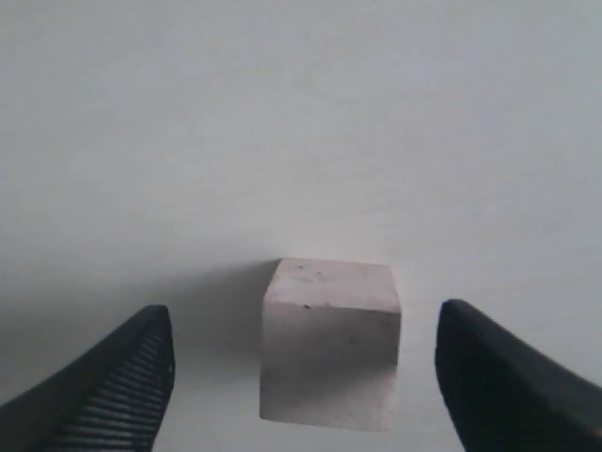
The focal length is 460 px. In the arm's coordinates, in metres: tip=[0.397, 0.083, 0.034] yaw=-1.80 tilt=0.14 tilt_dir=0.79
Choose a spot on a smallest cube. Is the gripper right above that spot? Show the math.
Smallest cube: at (329, 344)
Where the gripper would land: (309, 310)
Error right in the picture ~ 0.006 m
Error up in the picture ~ -0.009 m
Picture right, in the arm's axes = (cos(yaw), sin(yaw)) = (cos(-1.80), sin(-1.80)) = (-0.227, -0.974)
Picture up, in the arm's axes = (-sin(yaw), cos(yaw)) = (0.974, -0.227)
Move = error right * picture right + error up * picture up = 0.006 * (-0.227, -0.974) + (-0.009) * (0.974, -0.227) = (-0.010, -0.004) m
New position = tip + move = (0.397, 0.083) + (-0.010, -0.004) = (0.387, 0.079) m
Distance to move = sqrt((-0.010)**2 + (-0.004)**2) = 0.011 m
Lined up (within 0.02 m)? 0.011 < 0.02, so yes
